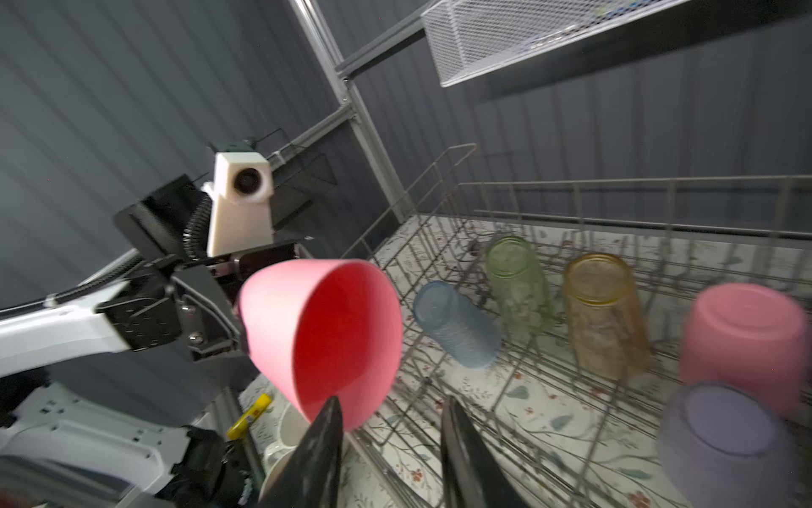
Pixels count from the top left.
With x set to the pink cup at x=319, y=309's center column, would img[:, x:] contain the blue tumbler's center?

yes

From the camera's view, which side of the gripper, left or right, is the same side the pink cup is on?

left

